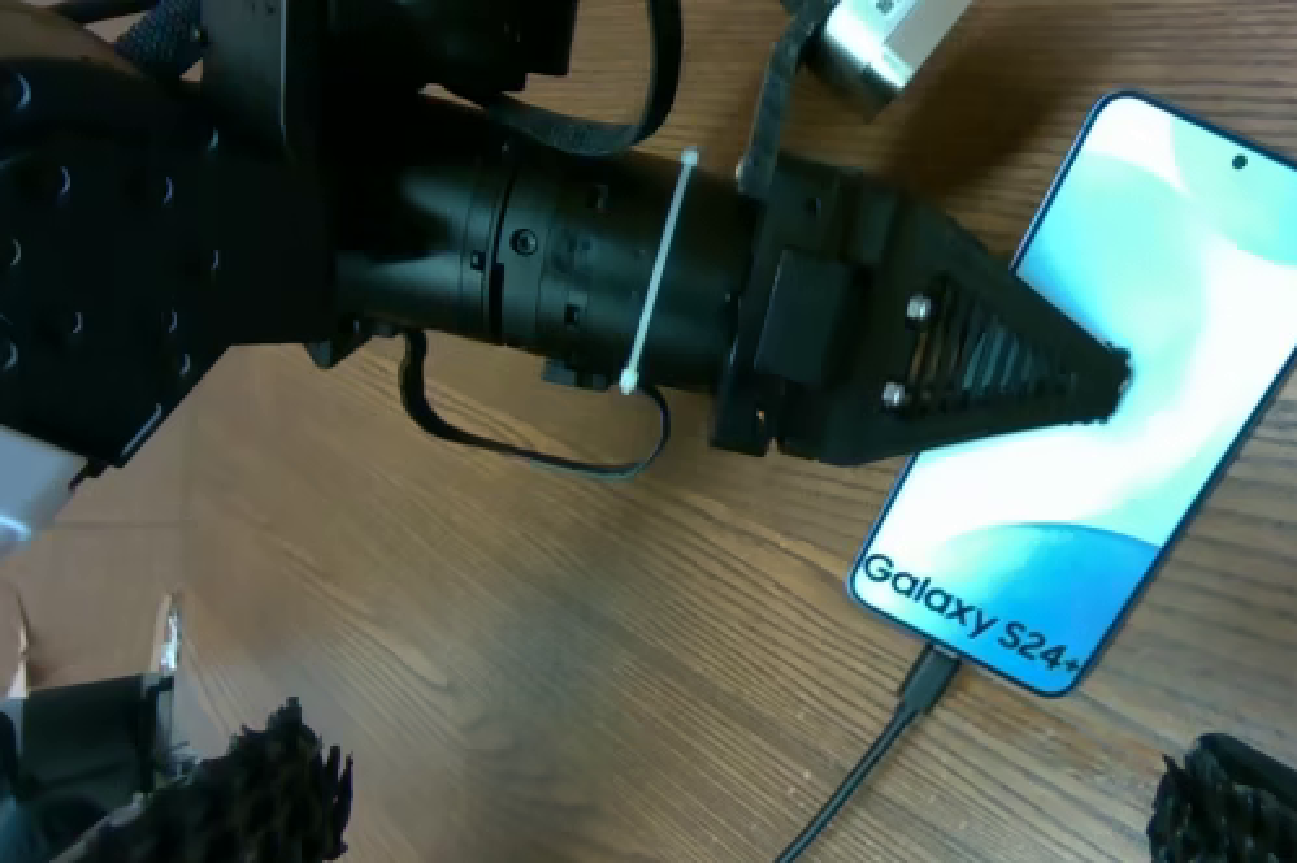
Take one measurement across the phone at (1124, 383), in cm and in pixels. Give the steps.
True span ≈ 16.5 cm
Edges: (979, 663), (1250, 143)
Span in pixels = √((1250 − 979)² + (663 − 143)²) = 586 px
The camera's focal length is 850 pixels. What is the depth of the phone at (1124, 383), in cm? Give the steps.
Depth = focal length × true span / span in pixels = 850 × 16.5 / 586 = 23.9 cm
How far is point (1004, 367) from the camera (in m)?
0.208
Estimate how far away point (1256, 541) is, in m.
0.225
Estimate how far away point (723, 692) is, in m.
0.347
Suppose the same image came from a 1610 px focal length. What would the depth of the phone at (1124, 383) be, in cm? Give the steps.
Depth = focal length × true span / span in pixels = 1610 × 16.5 / 586 = 45.3 cm
